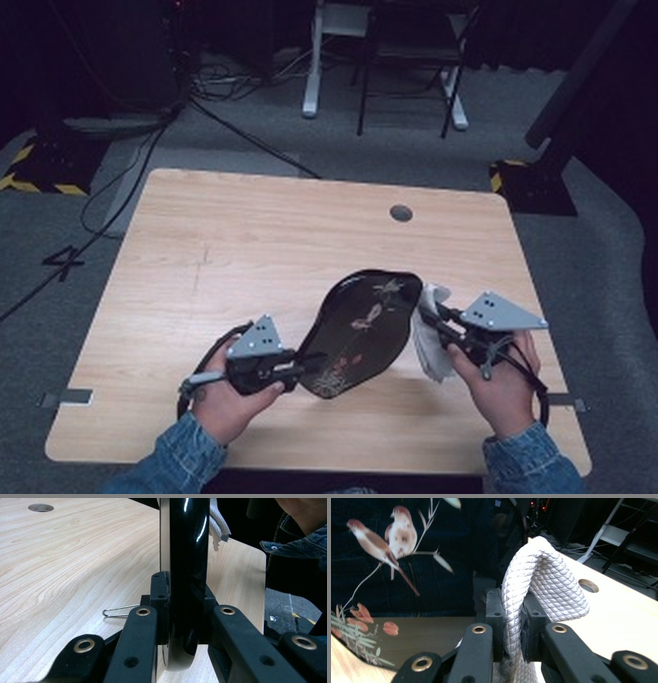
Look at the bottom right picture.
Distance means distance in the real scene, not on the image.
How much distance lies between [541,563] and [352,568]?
138 mm

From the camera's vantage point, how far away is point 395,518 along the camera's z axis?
0.104 metres

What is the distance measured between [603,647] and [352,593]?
1.128ft

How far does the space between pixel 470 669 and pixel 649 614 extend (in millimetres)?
454

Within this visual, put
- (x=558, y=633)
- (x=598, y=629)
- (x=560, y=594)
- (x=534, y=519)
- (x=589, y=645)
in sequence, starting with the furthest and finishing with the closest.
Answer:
(x=534, y=519) > (x=598, y=629) > (x=589, y=645) > (x=560, y=594) > (x=558, y=633)

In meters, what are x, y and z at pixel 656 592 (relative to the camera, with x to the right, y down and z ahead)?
(1.495, 0.018, 1.540)

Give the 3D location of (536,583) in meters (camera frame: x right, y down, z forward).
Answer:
(0.027, -0.004, 0.107)

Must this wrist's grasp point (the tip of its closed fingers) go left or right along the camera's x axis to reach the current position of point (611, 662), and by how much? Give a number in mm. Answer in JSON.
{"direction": "right", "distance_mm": 31}

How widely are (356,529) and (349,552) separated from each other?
0.021 m

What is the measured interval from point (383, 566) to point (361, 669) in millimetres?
158

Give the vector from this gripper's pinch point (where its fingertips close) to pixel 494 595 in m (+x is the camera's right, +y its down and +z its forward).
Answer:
(-0.009, -0.004, -0.018)

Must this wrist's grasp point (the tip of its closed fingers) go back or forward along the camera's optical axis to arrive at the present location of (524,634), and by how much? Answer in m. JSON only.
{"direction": "back", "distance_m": 0.031}

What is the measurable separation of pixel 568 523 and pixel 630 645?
1.602 m

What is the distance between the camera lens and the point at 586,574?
0.434 meters

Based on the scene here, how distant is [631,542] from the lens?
1.301m

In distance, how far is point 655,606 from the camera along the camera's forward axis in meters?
0.375

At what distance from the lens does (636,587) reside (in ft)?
5.086

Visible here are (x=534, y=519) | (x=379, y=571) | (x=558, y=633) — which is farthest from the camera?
(x=534, y=519)

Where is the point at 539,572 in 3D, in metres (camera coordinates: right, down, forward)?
(0.027, -0.011, 0.100)

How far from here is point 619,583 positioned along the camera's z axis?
423mm

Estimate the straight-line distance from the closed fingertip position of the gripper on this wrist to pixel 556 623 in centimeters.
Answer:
4.6

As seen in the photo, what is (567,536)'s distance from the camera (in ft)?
5.442

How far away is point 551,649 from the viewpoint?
0.062m

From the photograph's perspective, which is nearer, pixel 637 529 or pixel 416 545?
pixel 416 545

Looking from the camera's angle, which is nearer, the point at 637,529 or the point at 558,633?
the point at 558,633

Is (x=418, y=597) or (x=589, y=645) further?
(x=589, y=645)

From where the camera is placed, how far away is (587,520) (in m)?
1.760
